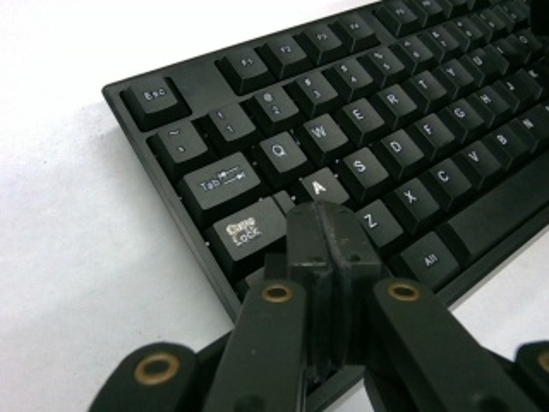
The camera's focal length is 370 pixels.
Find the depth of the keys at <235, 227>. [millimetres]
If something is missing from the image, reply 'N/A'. around 116 millimetres
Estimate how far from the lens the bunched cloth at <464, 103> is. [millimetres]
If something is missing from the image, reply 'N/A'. N/A
